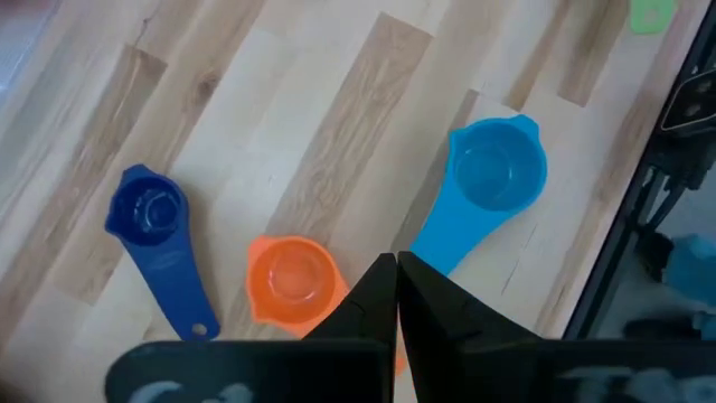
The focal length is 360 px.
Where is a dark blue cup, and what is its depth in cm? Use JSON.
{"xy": [145, 211], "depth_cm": 27.1}
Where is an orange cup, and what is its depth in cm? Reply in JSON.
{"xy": [291, 280], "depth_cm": 26.5}
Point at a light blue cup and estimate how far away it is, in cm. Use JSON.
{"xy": [496, 174], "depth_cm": 27.4}
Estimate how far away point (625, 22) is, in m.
0.29
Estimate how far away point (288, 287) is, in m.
0.26
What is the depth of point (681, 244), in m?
0.26
